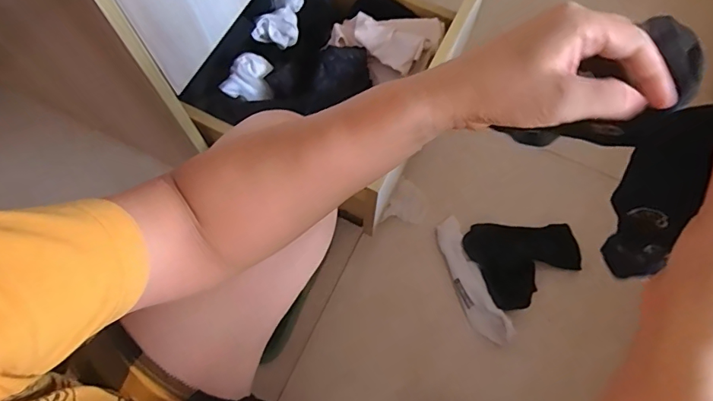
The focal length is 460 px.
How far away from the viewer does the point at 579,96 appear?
24.6 centimetres

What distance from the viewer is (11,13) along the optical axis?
2.504ft

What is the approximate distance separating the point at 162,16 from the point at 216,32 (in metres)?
0.092

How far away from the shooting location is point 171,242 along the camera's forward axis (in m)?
0.303

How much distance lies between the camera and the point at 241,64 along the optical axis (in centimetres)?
63.8

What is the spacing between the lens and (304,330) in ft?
2.514

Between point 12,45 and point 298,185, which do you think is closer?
point 298,185

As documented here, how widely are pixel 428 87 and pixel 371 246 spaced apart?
585 millimetres

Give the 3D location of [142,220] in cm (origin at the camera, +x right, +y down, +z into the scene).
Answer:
(-13.8, 1.3, 29.6)

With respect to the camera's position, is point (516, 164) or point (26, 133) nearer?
point (516, 164)

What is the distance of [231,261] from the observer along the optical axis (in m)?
0.329

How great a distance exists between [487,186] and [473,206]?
0.044 m

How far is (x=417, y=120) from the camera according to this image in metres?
0.281

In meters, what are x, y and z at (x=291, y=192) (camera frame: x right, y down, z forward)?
(-0.044, -0.005, 0.310)

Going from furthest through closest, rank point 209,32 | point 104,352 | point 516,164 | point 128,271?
point 516,164
point 209,32
point 104,352
point 128,271

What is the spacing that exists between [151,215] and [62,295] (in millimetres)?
75

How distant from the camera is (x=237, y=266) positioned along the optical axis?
33.9 cm

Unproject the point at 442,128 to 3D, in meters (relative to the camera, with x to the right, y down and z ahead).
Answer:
(0.055, -0.046, 0.291)

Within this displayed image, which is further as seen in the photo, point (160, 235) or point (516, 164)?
point (516, 164)

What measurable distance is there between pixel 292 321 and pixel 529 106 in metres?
0.605

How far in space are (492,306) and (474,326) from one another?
0.047 m

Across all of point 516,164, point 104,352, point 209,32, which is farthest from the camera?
point 516,164

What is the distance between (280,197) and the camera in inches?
12.23
